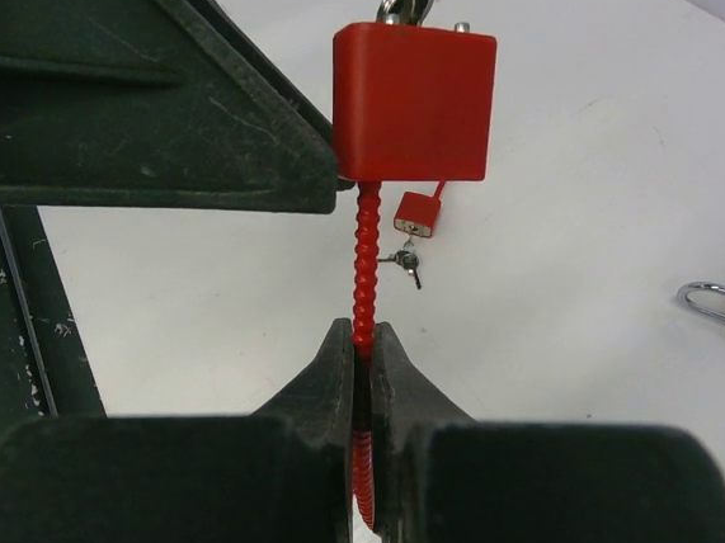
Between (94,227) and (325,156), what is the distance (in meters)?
0.448

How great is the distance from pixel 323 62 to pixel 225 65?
499mm

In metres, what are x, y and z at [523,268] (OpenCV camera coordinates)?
(0.129, -0.002, 0.397)

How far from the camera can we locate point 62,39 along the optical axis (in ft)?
0.282

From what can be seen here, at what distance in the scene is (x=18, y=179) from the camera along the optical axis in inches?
3.59

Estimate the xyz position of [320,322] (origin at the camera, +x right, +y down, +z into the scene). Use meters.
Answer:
(-0.033, 0.041, 0.393)

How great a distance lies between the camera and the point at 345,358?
0.110 m

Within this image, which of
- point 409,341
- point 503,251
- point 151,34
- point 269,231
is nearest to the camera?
point 151,34

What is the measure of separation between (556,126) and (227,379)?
0.371m

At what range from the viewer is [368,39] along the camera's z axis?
0.094 metres

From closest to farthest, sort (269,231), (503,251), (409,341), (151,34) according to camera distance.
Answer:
1. (151,34)
2. (409,341)
3. (503,251)
4. (269,231)

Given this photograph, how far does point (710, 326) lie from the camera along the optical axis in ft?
1.171

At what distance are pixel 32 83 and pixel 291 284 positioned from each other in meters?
0.329

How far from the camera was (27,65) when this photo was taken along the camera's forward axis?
0.085m

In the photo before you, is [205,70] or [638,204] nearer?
[205,70]

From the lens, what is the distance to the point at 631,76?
488mm

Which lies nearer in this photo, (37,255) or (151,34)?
(151,34)

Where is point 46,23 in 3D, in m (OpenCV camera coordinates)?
(-0.054, -0.043, 0.085)

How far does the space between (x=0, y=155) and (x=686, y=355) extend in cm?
40.2

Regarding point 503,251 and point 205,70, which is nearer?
point 205,70

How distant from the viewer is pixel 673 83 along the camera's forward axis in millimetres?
478

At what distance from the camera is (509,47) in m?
0.527

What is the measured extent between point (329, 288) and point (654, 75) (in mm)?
387
